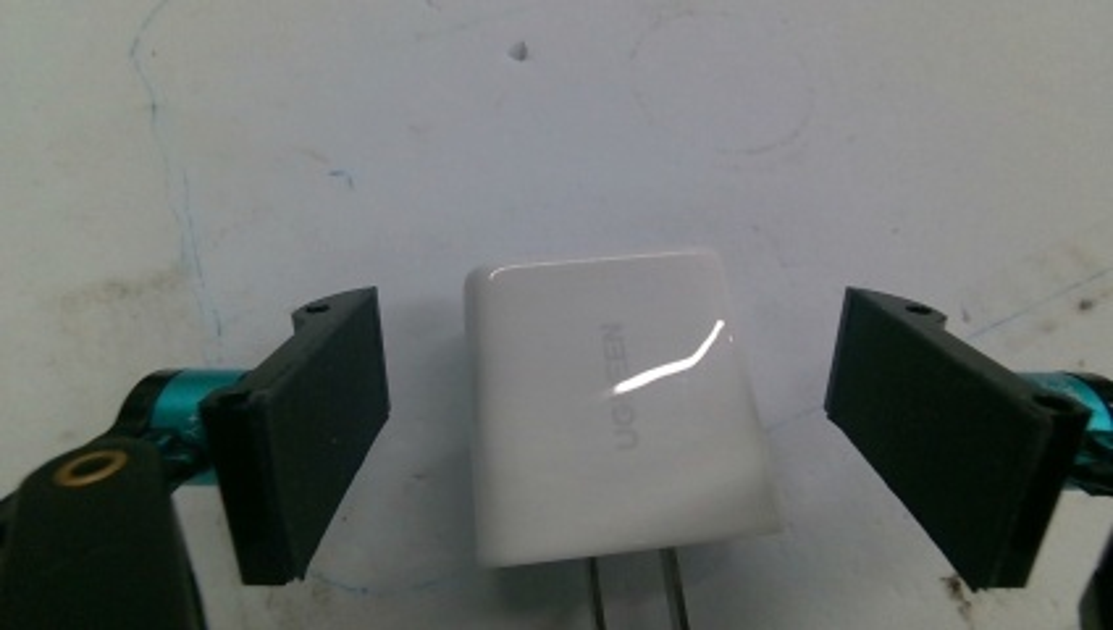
the white charger at (620, 452) grasp width: 4.2 cm.
the white charger at (620, 452) depth value: 8.4 cm.
